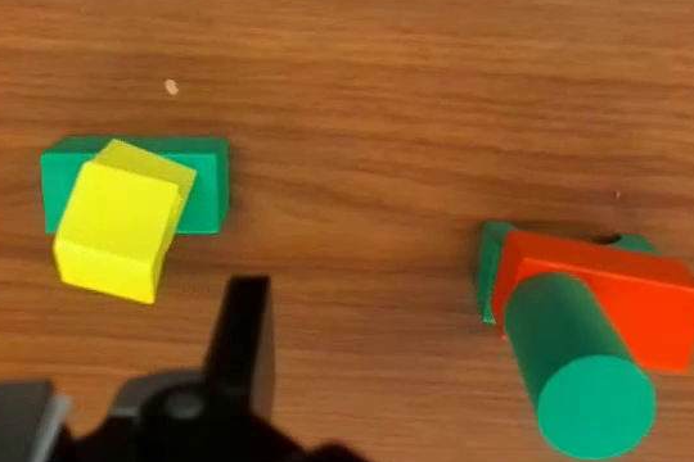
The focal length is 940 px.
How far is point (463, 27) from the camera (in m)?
0.34
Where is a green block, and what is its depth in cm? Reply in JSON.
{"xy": [199, 153], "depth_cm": 32.5}
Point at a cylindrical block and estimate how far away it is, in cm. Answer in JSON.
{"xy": [587, 384], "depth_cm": 24.1}
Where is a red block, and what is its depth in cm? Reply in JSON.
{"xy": [650, 294], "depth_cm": 30.0}
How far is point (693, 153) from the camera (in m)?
0.35
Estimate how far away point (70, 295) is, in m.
0.37
